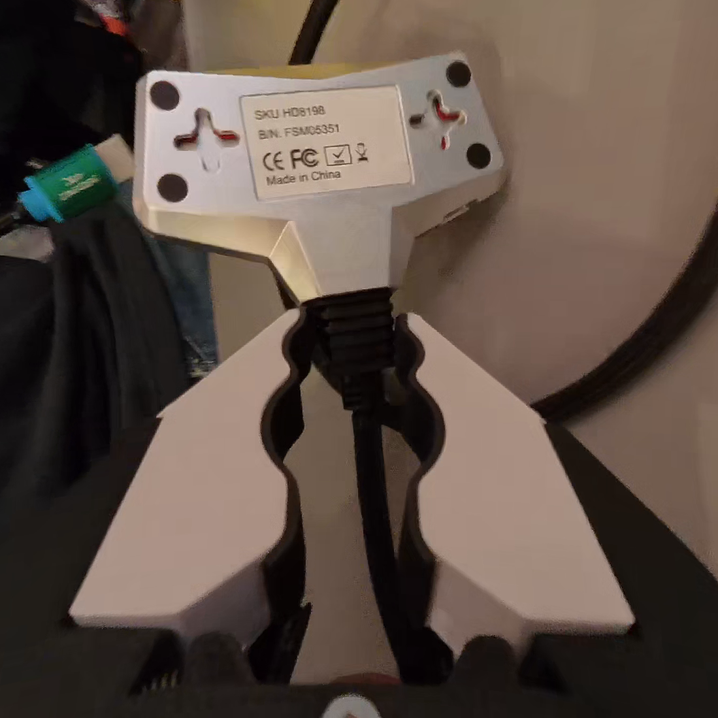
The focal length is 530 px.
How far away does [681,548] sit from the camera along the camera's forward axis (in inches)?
2.85

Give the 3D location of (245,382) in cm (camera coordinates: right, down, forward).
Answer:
(-2.2, 0.5, 10.3)

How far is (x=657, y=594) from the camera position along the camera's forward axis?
6.6cm

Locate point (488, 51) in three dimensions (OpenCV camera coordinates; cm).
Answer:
(4.0, -9.5, 16.7)

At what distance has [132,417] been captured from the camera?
0.307m

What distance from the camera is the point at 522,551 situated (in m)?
0.071

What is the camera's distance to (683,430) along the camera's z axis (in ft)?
0.379

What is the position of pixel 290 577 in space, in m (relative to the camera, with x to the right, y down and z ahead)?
(-0.010, 0.031, 0.073)

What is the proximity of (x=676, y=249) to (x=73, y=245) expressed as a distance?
404 millimetres

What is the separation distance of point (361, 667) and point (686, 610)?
0.140 metres

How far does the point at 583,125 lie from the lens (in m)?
0.141

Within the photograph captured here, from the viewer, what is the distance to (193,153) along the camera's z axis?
13.7 cm

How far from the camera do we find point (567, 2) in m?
0.149

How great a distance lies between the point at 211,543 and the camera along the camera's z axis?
0.071 meters
